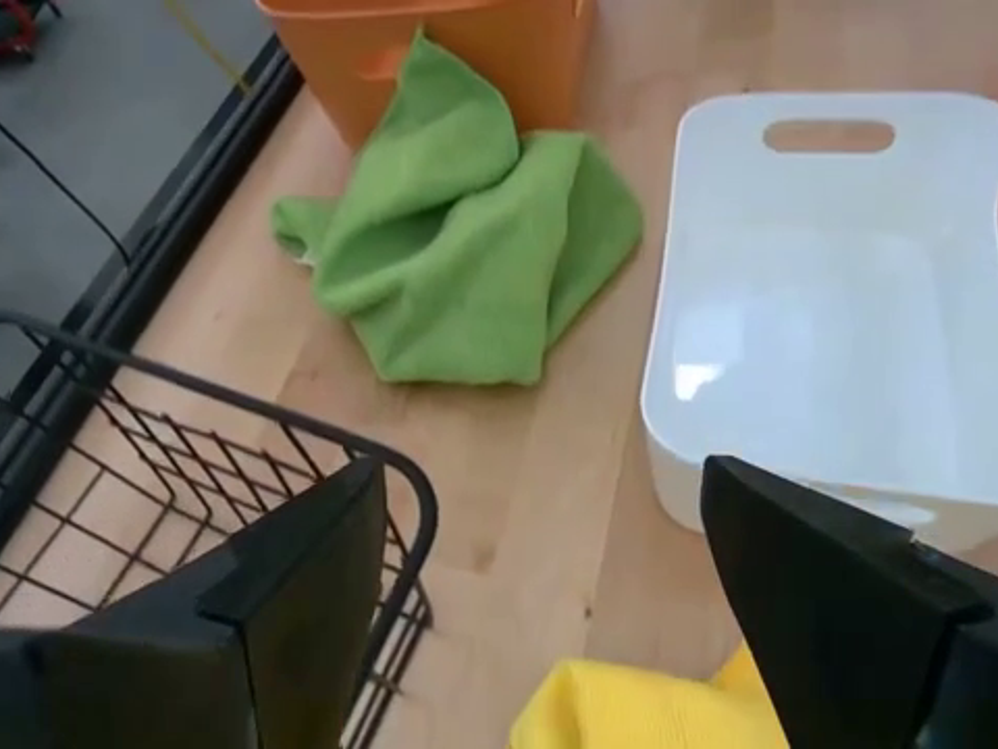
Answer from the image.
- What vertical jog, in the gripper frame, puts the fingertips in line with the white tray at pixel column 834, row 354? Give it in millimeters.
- You'd move 44 millimeters down.
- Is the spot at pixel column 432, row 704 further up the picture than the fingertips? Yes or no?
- No.
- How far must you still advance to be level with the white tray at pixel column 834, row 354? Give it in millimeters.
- 216 millimeters along the approach axis.
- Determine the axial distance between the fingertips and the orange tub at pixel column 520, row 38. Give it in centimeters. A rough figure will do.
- 30 centimeters along the approach axis.
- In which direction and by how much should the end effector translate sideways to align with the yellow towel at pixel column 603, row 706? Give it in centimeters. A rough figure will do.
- It's 3 centimeters to the right.
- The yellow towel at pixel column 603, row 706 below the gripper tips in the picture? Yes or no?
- Yes.
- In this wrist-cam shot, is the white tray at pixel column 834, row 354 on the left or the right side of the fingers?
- From what I can see, right.
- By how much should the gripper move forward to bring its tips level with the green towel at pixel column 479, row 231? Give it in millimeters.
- About 241 millimeters along the axis.
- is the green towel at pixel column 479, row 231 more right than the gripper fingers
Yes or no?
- No.
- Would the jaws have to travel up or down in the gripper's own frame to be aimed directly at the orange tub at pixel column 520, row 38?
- The gripper should go up.
